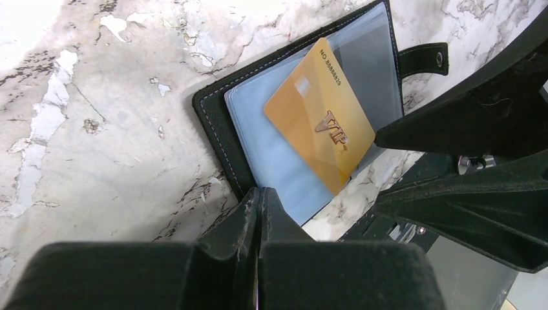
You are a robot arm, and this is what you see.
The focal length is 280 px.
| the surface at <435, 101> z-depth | 0.17 m |
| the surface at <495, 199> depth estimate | 0.13 m |
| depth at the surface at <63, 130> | 0.10 m |
